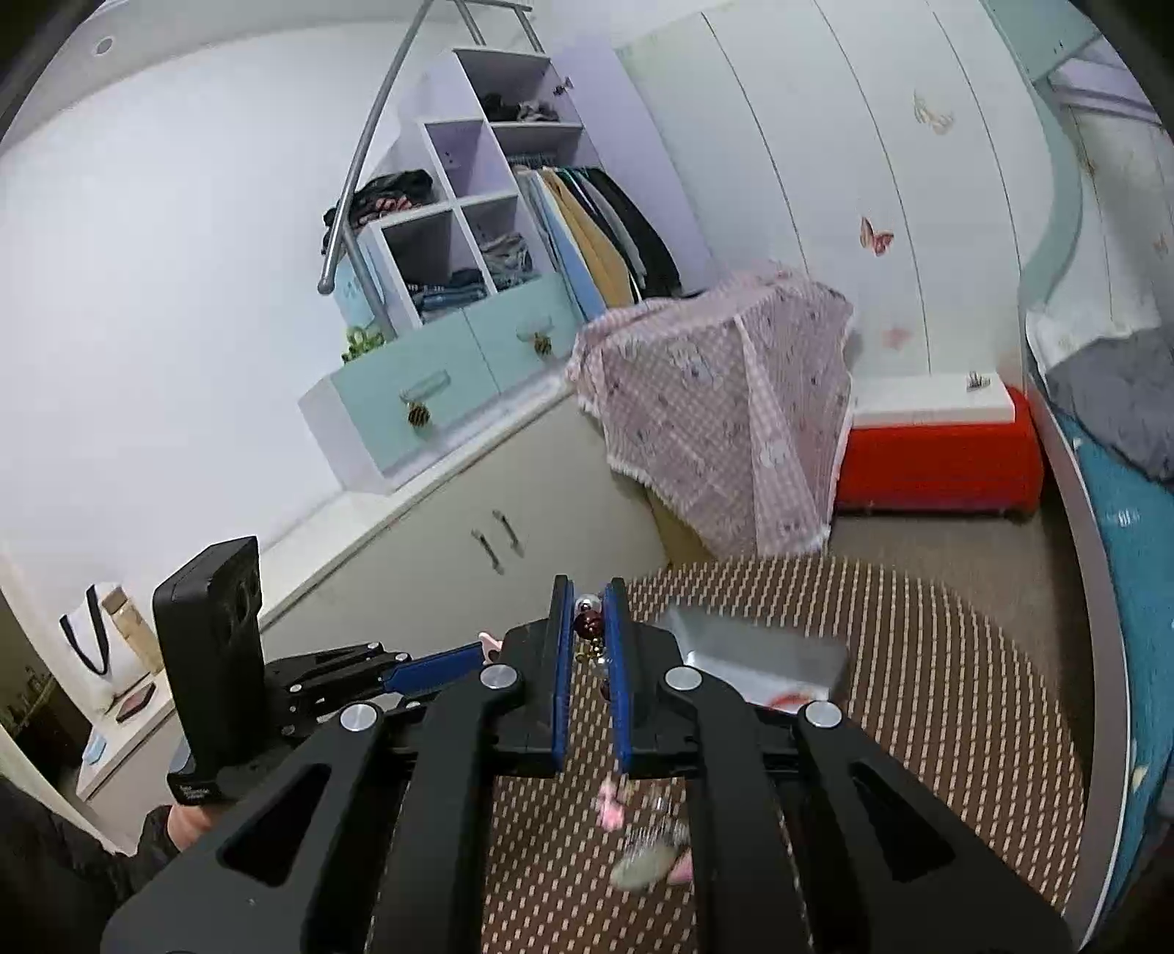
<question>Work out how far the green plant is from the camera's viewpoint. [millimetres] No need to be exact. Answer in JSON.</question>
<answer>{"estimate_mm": 1009}</answer>
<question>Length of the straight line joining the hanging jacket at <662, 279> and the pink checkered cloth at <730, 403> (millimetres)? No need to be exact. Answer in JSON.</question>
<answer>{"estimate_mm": 690}</answer>
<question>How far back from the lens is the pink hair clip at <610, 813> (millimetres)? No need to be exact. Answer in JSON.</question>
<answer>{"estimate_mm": 249}</answer>
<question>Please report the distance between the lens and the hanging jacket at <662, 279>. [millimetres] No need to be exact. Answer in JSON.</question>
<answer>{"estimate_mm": 1425}</answer>
